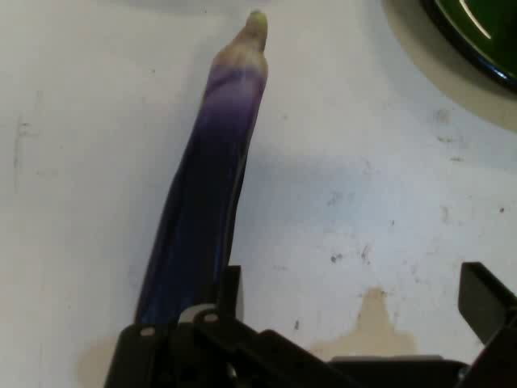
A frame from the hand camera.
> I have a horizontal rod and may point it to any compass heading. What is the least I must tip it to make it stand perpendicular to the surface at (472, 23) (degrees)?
68
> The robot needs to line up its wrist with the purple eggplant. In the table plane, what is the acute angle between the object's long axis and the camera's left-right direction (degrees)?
78
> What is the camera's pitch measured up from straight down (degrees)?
10
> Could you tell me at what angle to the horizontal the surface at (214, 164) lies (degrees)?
3
